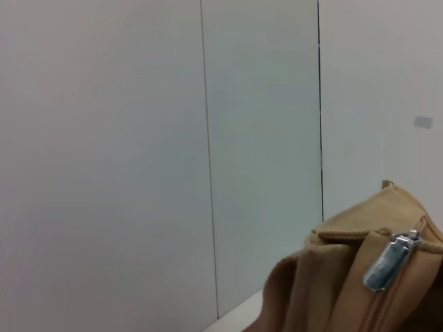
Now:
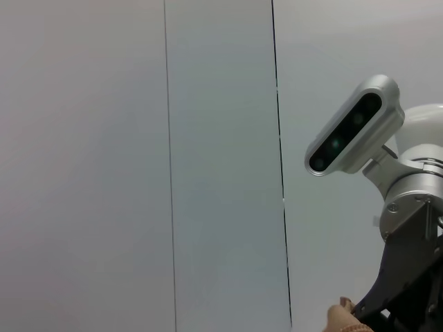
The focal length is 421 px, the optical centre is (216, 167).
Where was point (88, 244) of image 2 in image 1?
[126, 136]
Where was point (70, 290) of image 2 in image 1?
[111, 179]
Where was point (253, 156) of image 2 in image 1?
[290, 56]
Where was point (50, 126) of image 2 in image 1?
[79, 10]
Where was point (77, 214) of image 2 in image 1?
[112, 104]
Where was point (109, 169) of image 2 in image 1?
[142, 60]
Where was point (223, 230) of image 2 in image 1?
[257, 131]
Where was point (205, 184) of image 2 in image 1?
[240, 82]
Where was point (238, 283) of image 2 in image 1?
[272, 184]
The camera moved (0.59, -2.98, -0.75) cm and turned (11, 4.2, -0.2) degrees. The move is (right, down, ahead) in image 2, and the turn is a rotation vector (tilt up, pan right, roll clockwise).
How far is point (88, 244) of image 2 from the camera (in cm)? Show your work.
Same point in image 1: (126, 136)
Lens distortion: small
Corrected for the turn = (126, 136) rotated by (-11, -4.2, 0.2) degrees = (93, 217)
Disparity in y = 217 - 244 = -27 px
Pixels from centre = 217 - 167 = 50 px
Depth = (focal length * move down - pixels from centre * move ahead) / disparity = (421 * (-2.98) - 50 * (-0.75)) / (-27) = (-1254.58 - (-37.5)) / (-27) = -1217.08 / (-27) = 45.1 cm
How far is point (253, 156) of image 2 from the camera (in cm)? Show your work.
Same point in image 1: (290, 56)
Lens distortion: small
Corrected for the turn = (290, 56) rotated by (-11, -4.2, 0.2) degrees = (257, 140)
Disparity in y = 140 - 156 = -16 px
Pixels from centre = 140 - 167 = -27 px
Depth = (focal length * move down - pixels from centre * move ahead) / disparity = (421 * (-2.98) - (-27) * (-0.75)) / (-16) = (-1254.58 - 20.25) / (-16) = -1274.83 / (-16) = 79.7 cm
